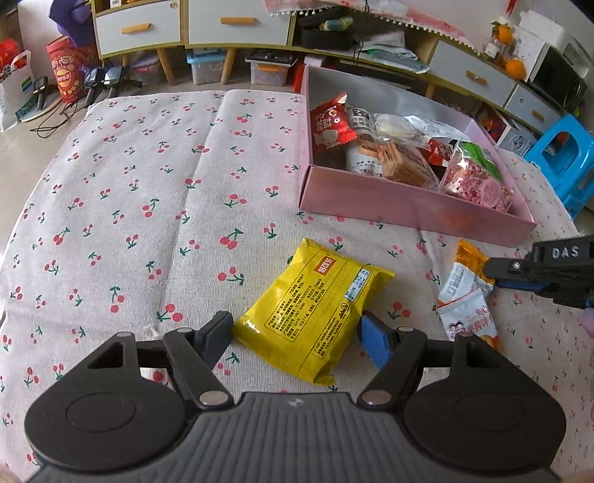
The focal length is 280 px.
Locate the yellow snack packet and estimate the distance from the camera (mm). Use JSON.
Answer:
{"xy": [316, 312], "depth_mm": 136}

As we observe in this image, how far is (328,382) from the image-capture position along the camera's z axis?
12.7cm

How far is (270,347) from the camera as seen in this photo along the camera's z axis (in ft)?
0.42

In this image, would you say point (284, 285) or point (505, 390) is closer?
point (505, 390)

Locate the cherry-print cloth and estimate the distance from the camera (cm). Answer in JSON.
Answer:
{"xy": [148, 185], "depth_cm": 20.1}

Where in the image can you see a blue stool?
(564, 156)

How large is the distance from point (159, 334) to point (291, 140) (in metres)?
0.20

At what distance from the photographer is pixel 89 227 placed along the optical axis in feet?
0.57

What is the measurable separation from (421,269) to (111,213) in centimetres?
24.6

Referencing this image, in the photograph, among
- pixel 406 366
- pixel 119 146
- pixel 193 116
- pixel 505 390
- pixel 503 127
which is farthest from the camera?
pixel 503 127

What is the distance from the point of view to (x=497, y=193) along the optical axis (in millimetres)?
190

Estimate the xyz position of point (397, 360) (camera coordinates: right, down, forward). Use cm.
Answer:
(3.2, 3.3, 7.6)

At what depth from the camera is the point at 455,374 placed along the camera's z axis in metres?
0.06

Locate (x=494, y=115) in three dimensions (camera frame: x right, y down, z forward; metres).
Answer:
(1.025, -0.701, 1.006)

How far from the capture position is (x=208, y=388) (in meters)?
0.06

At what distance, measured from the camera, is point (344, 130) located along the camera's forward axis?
213mm

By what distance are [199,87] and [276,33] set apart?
0.36 m

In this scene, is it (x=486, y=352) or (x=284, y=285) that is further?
(x=284, y=285)

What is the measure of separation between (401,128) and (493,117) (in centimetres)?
135.4

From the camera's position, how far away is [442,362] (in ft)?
0.28

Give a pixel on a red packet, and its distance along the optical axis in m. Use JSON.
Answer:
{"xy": [329, 126], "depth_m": 0.221}
